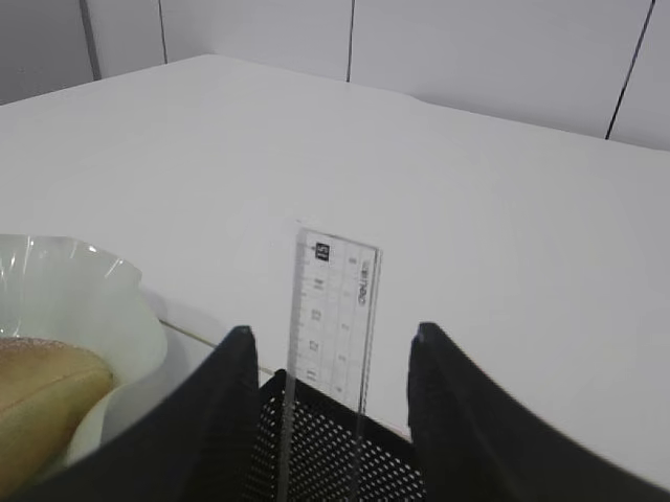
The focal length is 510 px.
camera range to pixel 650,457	271mm
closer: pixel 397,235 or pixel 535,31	pixel 397,235
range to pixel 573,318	366mm
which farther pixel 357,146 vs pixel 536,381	pixel 357,146
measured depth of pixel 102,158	563mm
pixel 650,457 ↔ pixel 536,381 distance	67mm
